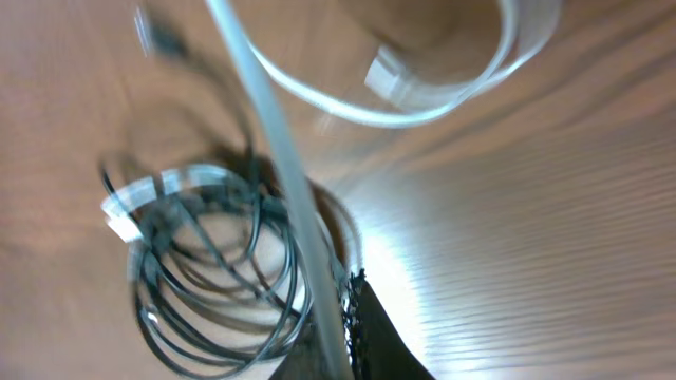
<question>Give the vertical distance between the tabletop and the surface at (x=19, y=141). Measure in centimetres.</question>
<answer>0.0cm</answer>
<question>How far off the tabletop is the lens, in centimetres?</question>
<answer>21.5cm</answer>
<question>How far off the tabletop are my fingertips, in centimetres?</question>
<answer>13.3cm</answer>
